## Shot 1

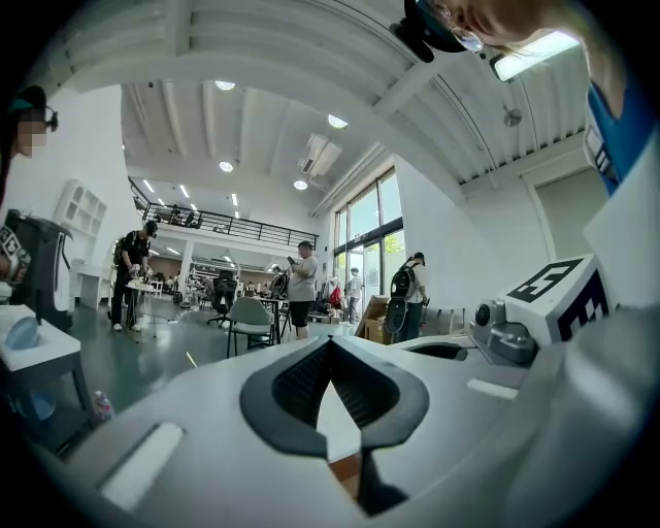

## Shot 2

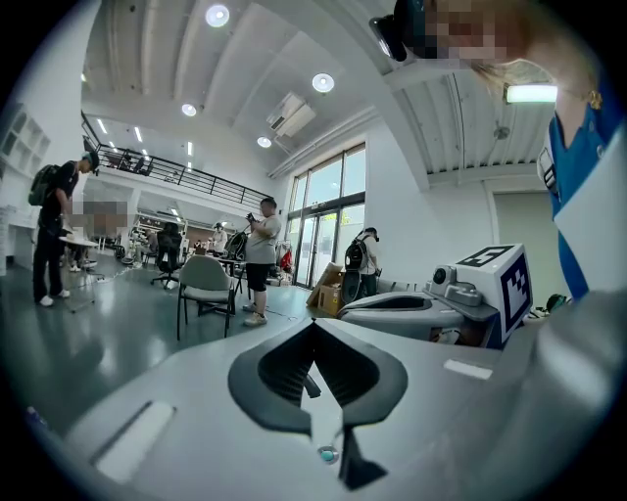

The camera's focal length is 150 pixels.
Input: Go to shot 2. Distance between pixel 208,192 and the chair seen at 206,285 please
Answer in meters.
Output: 5.56 meters
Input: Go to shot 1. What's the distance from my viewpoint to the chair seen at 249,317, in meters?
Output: 1.41 meters
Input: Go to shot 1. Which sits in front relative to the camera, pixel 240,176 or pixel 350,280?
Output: pixel 350,280
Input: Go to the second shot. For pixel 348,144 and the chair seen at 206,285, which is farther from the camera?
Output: pixel 348,144
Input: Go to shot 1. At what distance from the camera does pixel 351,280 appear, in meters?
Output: 4.88 meters
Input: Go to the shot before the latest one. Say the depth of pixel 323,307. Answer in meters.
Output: 5.25 meters
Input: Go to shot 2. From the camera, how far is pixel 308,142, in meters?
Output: 4.87 meters
